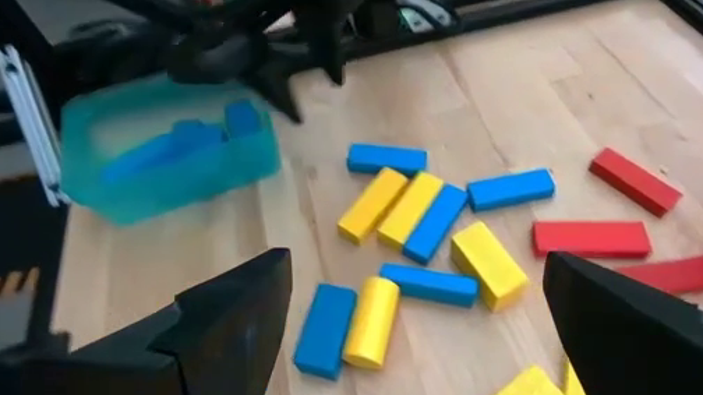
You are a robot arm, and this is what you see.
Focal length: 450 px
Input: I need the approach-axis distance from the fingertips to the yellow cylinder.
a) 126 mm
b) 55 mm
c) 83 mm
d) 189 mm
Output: d)
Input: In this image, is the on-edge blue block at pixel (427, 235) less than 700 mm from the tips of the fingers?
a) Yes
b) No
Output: a)
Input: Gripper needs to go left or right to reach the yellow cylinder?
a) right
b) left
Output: b)
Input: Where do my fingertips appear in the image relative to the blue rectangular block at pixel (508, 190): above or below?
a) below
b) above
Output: a)
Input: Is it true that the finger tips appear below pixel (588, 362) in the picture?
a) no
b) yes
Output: a)
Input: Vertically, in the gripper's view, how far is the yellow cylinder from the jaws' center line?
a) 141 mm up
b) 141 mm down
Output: b)
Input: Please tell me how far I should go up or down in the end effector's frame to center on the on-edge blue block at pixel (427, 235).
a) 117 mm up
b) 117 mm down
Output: b)
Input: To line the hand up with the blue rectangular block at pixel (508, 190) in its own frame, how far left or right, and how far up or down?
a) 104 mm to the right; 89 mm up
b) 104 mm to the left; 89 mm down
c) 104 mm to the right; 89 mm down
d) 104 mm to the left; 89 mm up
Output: c)
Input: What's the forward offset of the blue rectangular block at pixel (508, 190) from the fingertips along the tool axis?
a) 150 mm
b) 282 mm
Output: b)
